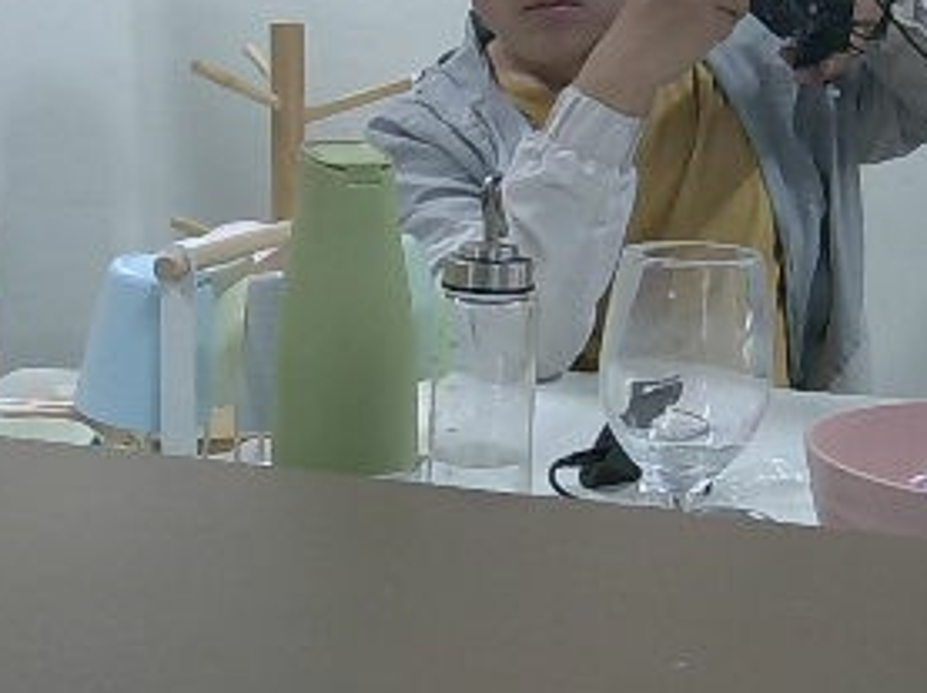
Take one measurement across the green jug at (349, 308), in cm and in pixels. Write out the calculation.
Actual size ≈ 5.9 cm
Edges: (282, 308), (409, 308)
Size in pixels = 409 - 282 = 127 px
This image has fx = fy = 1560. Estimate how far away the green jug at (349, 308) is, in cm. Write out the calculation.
Distance = focal length * actual size / size in pixels = 1560 * 5.9 / 127 = 72.5 cm
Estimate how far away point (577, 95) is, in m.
1.21
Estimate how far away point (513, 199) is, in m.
1.23
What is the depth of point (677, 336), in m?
0.68
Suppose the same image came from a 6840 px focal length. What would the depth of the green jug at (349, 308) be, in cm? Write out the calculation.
Distance = focal length * actual size / size in pixels = 6840 * 5.9 / 127 = 317.8 cm
